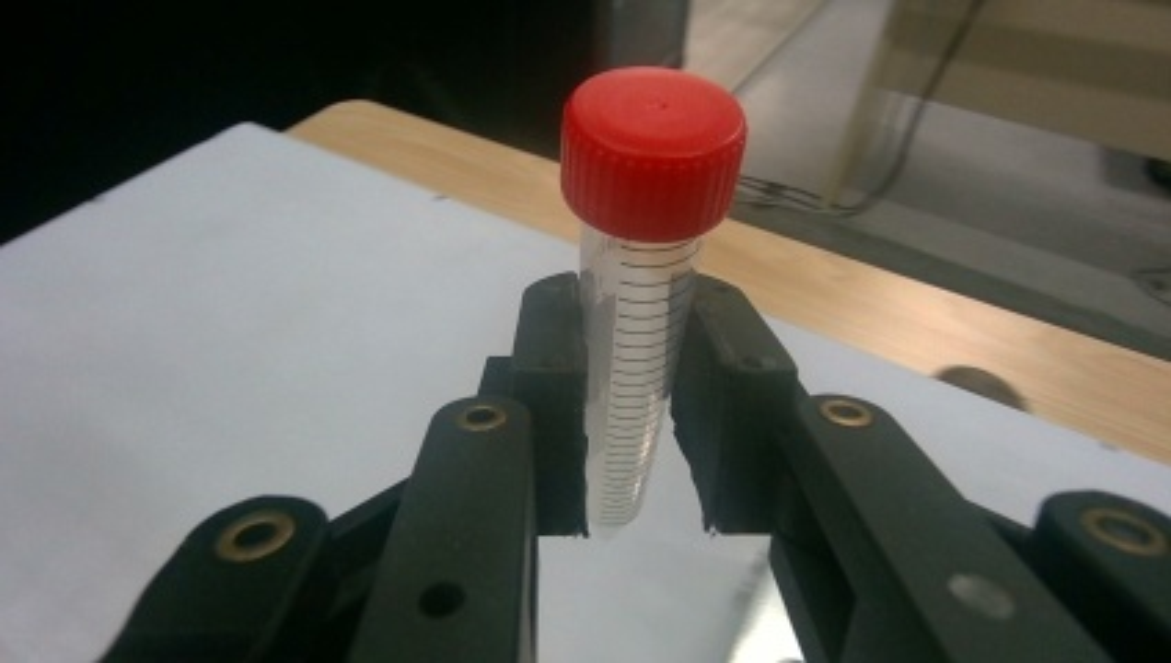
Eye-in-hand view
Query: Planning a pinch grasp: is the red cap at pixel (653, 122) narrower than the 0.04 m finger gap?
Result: yep
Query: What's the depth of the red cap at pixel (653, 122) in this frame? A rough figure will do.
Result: 6 cm
